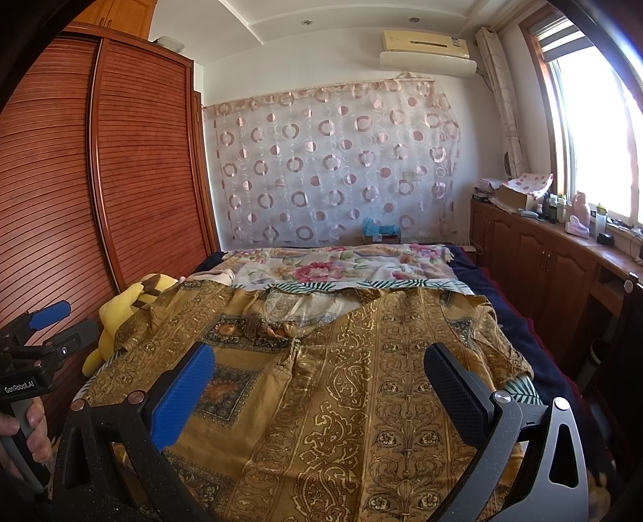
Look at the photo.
Question: Of the two, the spot at pixel column 255, row 192 and the spot at pixel column 358, row 347, which is closest to the camera? Tell me briefly.
Answer: The spot at pixel column 358, row 347, I think.

Question: Using depth, how far is the spot at pixel column 378, row 217 from the spot at pixel column 358, row 347, in feet? Tell me briefly.
Answer: 6.2 feet or so.

Question: If I'm looking through this camera, how far away is the spot at pixel column 318, row 208, in feet? Tell me briefly.
Answer: Somewhere near 6.8 feet.

Question: Taking 20 feet as the threshold, is the spot at pixel column 338, row 235 beyond it from the camera? Write 1 for yes and 0 for no.
Answer: 0

Question: Estimate the distance between the camera and the spot at pixel column 390, row 453. Measure in feet. Tell me briefly.
Answer: Approximately 0.6 feet.

Question: I want to know how far the spot at pixel column 492, row 328 is from the camera. Measure in feet. Tell me briefly.
Answer: Close to 1.0 feet.

Question: So how far away from us is the spot at pixel column 378, row 217 in this picture, in feet? Answer in a sentence.
Answer: Its depth is about 6.7 feet.

